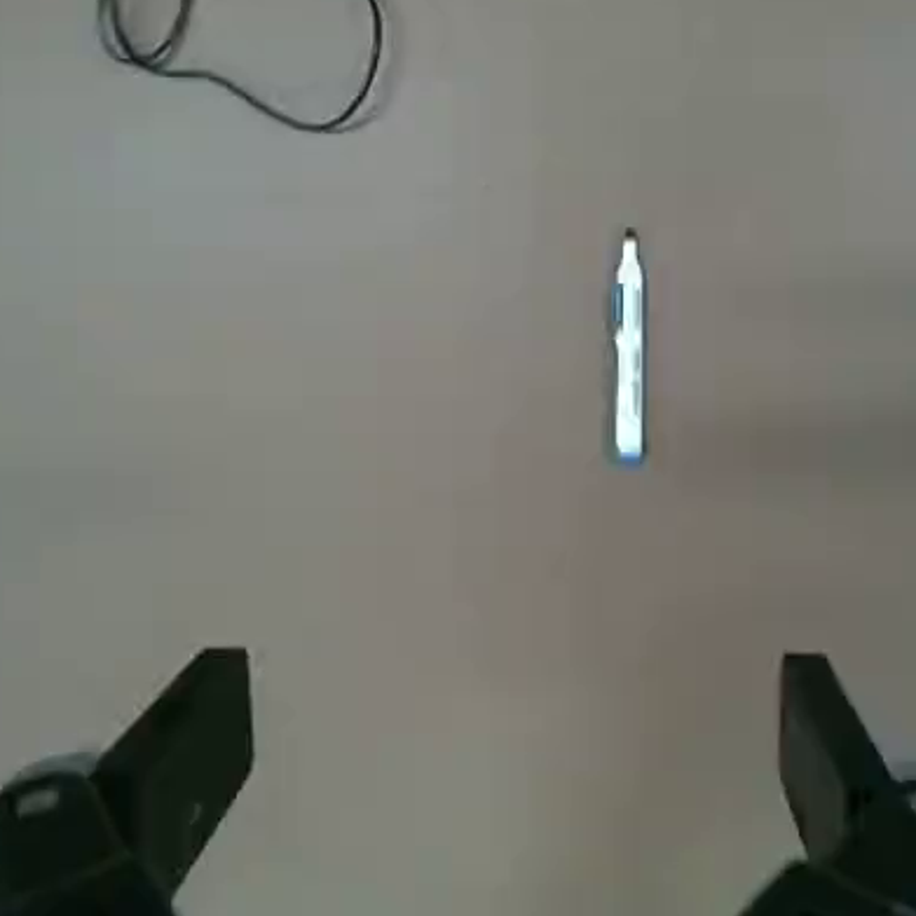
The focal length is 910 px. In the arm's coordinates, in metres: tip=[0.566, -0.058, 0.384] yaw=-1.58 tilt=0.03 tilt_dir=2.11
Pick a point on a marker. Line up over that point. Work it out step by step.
Marker: at (624, 359)
Spot straight below the gripper: (584, 362)
Error right in the image ≈ 0.024 m
Error up in the image ≈ 0.001 m
Image right, in the arm's axes = (cos(yaw), sin(yaw)) = (cos(-1.58), sin(-1.58)) = (-0.009, -1.000)
Image up, in the arm's axes = (-sin(yaw), cos(yaw)) = (1.000, -0.009)
Move = error right × image right + error up × image up = 0.024 × (-0.009, -1.000) + 0.001 × (1.000, -0.009) = (0.001, -0.024) m
Target = tip + move = (0.566, -0.058) + (0.001, -0.024) = (0.567, -0.082) m
Distance to move = √(0.001² + (-0.024)²) = 0.024 m
Lined up before the move (within 0.02 m)? 0.024 ≥ 0.02, so no
